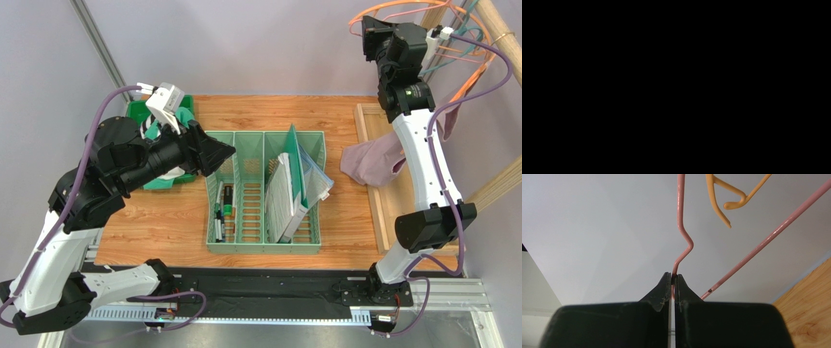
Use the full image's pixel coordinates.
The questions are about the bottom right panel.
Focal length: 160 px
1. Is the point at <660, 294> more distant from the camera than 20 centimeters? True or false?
False
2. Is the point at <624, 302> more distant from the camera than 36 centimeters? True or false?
True
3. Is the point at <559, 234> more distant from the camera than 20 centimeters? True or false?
True
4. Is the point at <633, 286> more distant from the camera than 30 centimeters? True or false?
True
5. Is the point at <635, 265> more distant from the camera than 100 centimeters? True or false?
False
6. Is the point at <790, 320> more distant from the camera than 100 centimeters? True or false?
False
